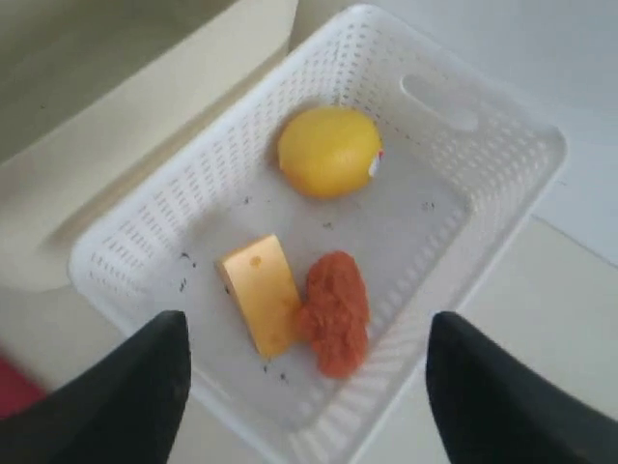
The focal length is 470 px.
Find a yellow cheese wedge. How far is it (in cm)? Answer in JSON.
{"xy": [256, 273], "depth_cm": 25.5}
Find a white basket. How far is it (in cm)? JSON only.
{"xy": [468, 163], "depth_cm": 29.9}
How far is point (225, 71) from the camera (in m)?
0.223
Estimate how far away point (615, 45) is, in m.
0.204
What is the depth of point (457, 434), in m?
0.094
